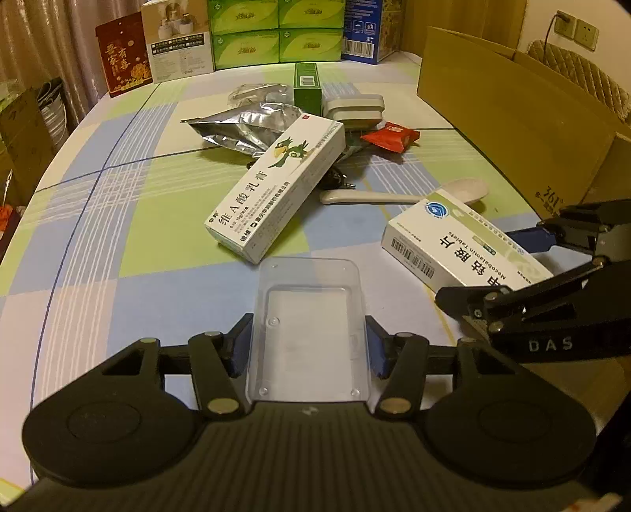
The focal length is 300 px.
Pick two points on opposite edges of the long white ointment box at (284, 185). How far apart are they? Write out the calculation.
True size ≈ 4.6 cm
Endpoints: (254, 163), (304, 201)
Size in the image = √((304 − 254)² + (201 − 163)²) = 63 px
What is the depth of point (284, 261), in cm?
19.8
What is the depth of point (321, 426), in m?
0.054
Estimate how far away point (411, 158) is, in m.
0.292
